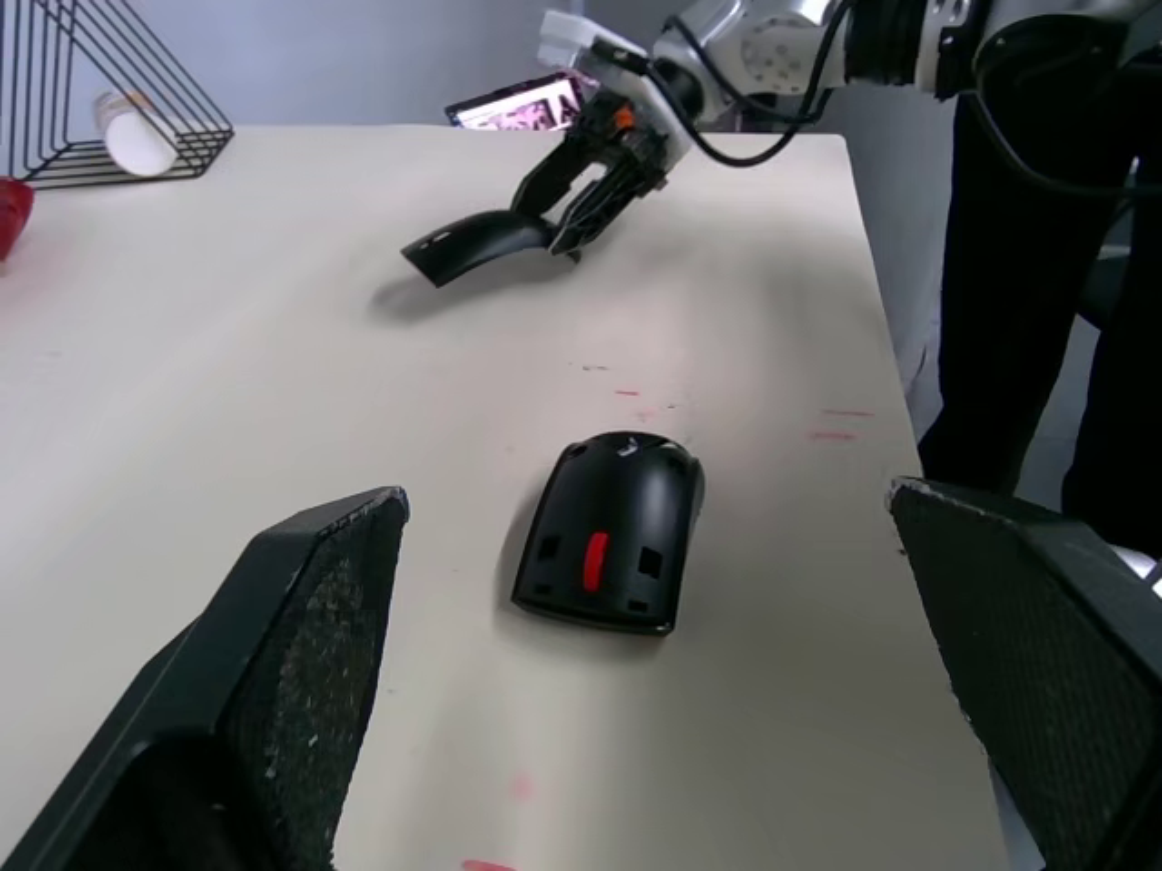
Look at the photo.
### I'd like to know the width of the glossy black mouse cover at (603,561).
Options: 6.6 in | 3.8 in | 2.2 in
2.2 in

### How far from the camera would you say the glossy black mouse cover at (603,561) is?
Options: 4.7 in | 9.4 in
9.4 in

